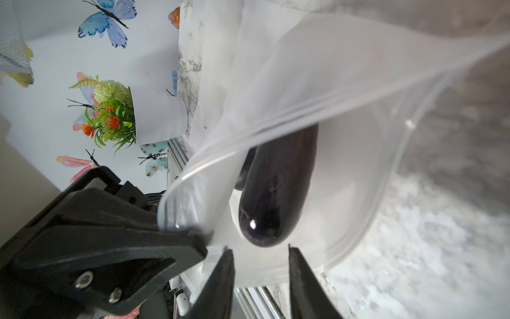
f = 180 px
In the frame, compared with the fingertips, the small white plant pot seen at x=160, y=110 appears higher.
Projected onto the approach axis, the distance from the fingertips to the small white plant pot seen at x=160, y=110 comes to 34.4 centimetres.
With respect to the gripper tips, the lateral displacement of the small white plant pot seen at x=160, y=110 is 22.2 centimetres to the left.
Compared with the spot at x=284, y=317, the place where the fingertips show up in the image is higher.
